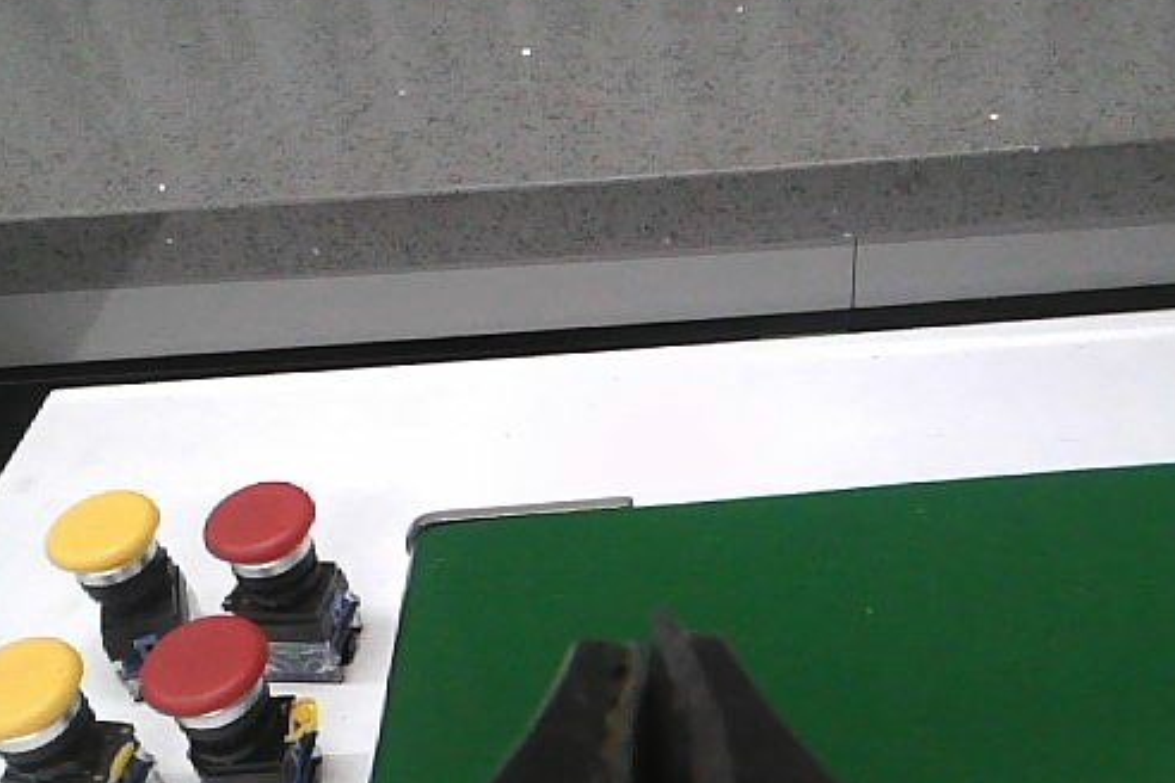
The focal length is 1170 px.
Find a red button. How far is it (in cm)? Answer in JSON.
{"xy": [261, 521], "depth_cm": 40.7}
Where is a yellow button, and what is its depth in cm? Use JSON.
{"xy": [15, 691], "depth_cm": 35.6}
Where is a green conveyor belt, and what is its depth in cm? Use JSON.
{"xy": [1083, 679], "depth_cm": 33.6}
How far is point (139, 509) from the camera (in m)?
0.42
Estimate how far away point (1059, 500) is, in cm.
39.1
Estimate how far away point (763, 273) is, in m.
0.57
